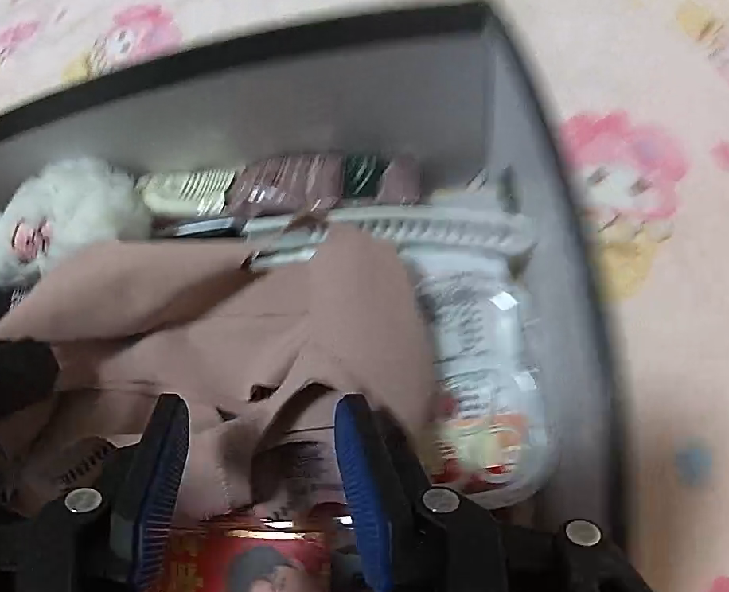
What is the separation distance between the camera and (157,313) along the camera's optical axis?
15.9 cm

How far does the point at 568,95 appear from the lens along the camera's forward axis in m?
0.225

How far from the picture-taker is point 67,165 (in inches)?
7.23

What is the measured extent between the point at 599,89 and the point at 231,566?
27.2 cm

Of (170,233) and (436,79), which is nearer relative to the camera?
(436,79)

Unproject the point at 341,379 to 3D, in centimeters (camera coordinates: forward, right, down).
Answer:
(13.6, -0.6, 2.3)

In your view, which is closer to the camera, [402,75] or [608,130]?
[402,75]

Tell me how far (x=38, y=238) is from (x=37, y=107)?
58 mm

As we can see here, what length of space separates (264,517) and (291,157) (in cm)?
14.5

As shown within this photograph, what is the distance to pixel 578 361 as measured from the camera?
11.6 cm

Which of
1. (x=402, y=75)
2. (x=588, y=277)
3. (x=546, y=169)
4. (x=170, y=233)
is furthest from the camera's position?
(x=170, y=233)

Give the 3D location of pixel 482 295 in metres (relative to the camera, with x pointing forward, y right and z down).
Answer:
(0.171, 0.042, 0.000)

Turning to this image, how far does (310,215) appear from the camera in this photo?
7.20 inches

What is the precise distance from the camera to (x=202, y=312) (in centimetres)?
16.7

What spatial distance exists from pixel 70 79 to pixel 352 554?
0.371m

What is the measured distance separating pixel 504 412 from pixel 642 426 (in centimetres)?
6.5

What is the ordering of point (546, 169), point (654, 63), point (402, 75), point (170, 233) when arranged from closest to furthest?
1. point (546, 169)
2. point (402, 75)
3. point (170, 233)
4. point (654, 63)

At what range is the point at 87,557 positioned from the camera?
0.198 feet

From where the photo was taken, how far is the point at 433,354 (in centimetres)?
16.4

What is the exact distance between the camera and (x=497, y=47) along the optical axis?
0.148m

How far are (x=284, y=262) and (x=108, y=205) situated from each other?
0.238 feet

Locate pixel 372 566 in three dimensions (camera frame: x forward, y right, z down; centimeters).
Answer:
(7.5, 0.3, 4.6)

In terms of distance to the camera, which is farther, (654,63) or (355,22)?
(654,63)
